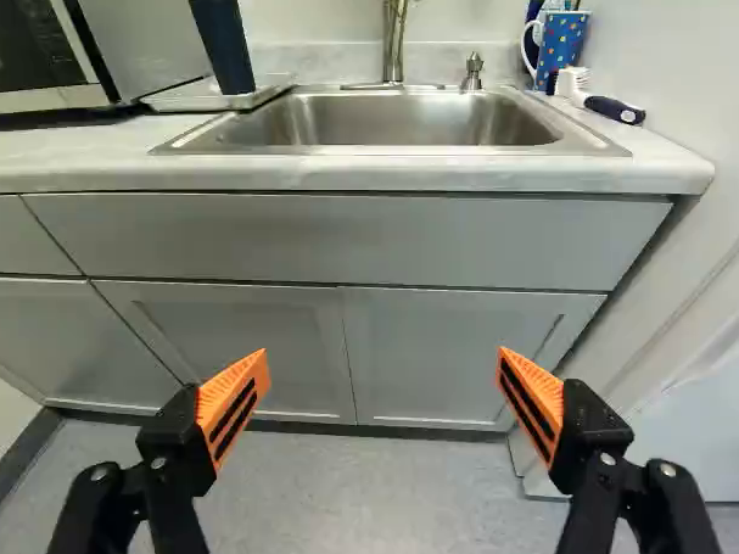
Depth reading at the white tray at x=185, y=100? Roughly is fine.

573 millimeters.

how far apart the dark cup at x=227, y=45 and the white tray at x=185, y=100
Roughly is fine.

That's roughly 129 millimeters.

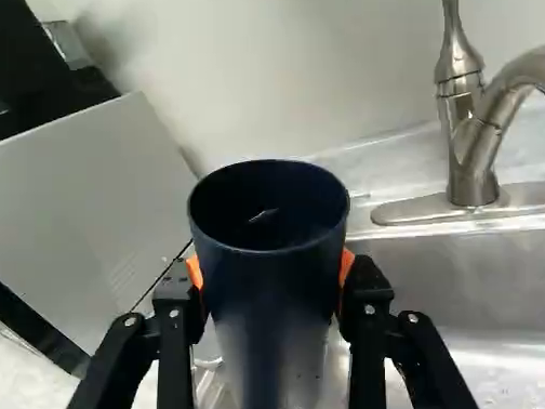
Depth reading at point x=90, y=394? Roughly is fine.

90 millimeters.

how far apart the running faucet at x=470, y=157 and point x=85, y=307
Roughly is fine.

That's roughly 528 millimeters.

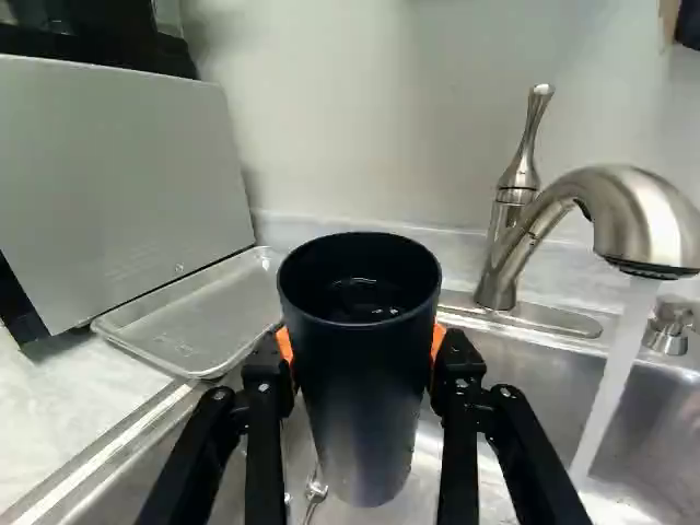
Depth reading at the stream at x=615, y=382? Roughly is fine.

153 millimeters.

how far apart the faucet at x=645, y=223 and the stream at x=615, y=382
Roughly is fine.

That's roughly 93 millimeters.

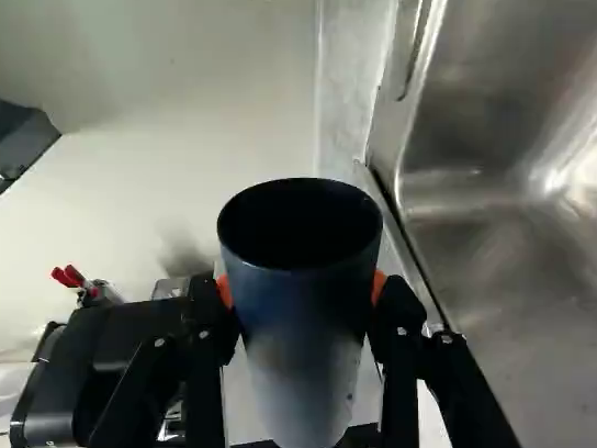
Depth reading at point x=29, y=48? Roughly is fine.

344 millimeters.

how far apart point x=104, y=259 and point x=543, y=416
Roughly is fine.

That's roughly 857 millimeters.

